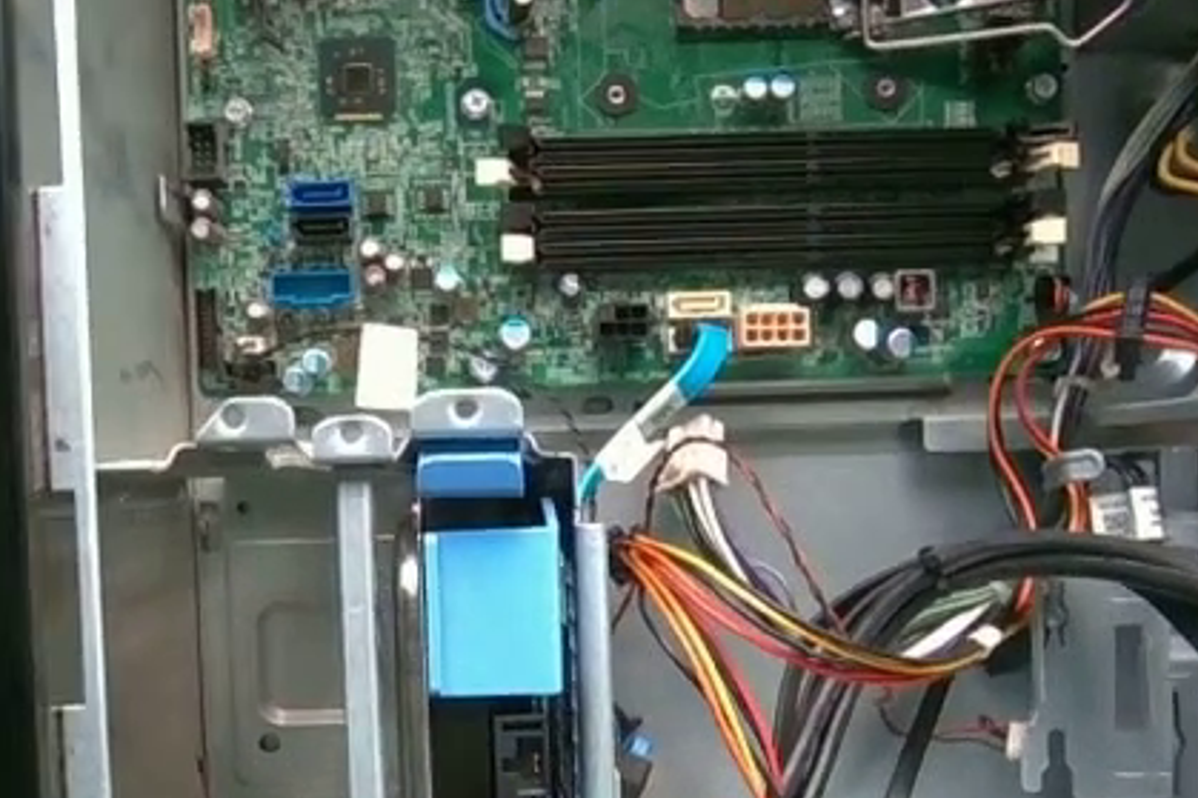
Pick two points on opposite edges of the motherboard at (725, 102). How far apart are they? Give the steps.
Real size ≈ 24.3 cm
Edge pixels: (187, 102), (1059, 102)
Size in pixels = 1059 - 187 = 872 px
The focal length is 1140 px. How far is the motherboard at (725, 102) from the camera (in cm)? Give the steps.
Distance from the camera = focal length · real size / size in pixels = 1140 · 24.3 / 872 = 31.8 cm
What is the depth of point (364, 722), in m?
0.181
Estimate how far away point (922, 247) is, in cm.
30.9
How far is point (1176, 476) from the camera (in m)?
0.271
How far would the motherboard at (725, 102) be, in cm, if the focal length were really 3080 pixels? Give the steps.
Distance from the camera = focal length · real size / size in pixels = 3080 · 24.3 / 872 = 85.8 cm
